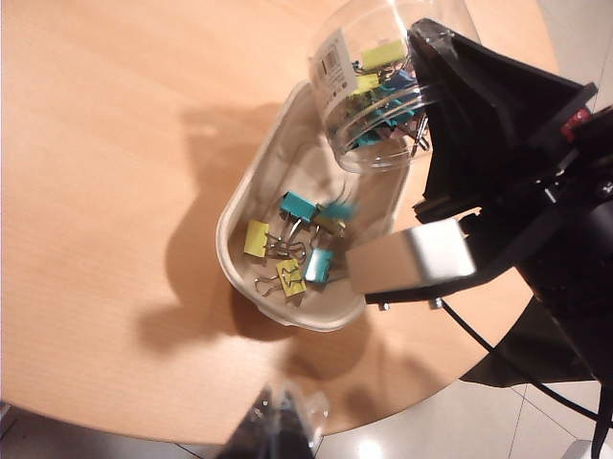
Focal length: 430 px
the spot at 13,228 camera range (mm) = 259
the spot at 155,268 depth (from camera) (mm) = 288
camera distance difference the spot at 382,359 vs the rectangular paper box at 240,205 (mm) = 66
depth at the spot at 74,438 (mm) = 752
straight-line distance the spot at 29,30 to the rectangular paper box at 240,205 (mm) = 186
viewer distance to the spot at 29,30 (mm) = 290
